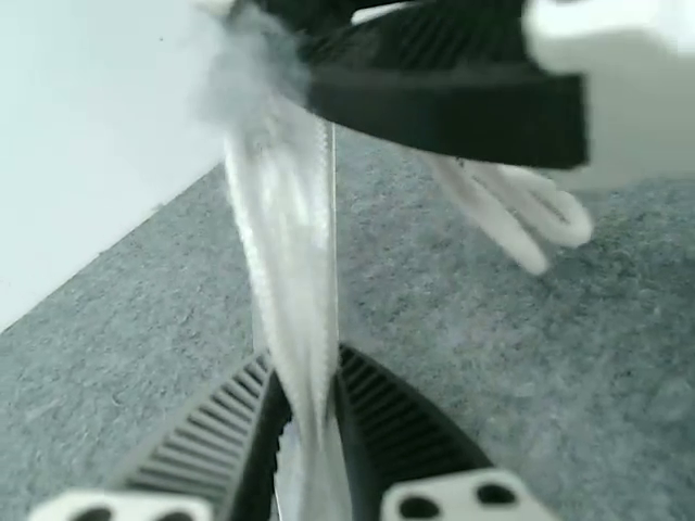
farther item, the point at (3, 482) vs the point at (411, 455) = point at (3, 482)
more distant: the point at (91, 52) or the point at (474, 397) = point at (91, 52)
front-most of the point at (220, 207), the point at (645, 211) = point at (645, 211)
